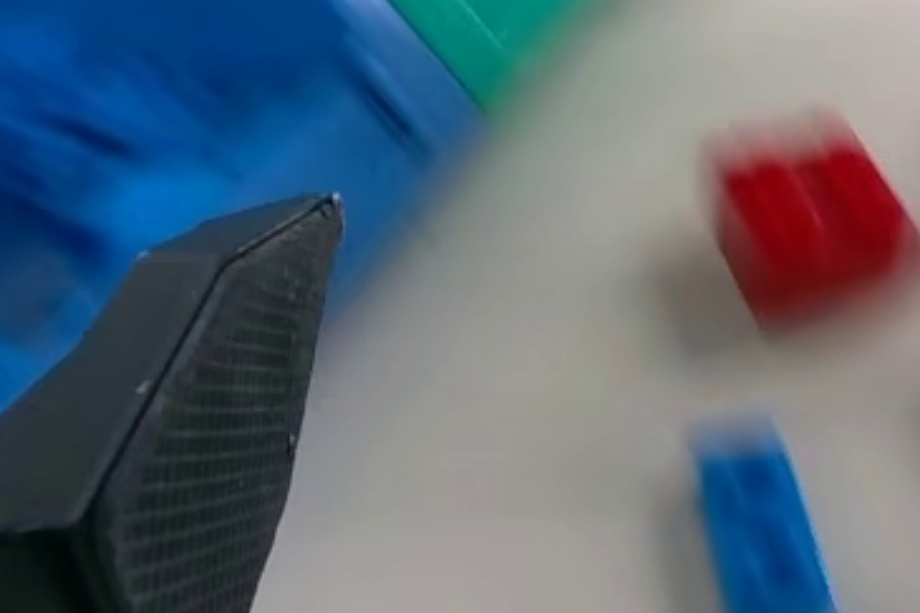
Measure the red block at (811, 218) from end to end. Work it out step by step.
Real size ≈ 3.6 cm
Opposite edges: (721, 249), (891, 192)
Size in pixels = √((891 − 721)² + (249 − 192)²) = 179 px
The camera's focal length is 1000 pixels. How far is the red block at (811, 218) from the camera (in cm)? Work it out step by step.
Distance from the camera = focal length × real size / size in pixels = 1000 × 3.6 / 179 = 20.1 cm
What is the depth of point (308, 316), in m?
0.091
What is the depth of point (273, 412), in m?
0.081
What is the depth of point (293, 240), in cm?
8.7
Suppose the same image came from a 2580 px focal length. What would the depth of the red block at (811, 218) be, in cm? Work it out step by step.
Distance from the camera = focal length × real size / size in pixels = 2580 × 3.6 / 179 = 51.9 cm
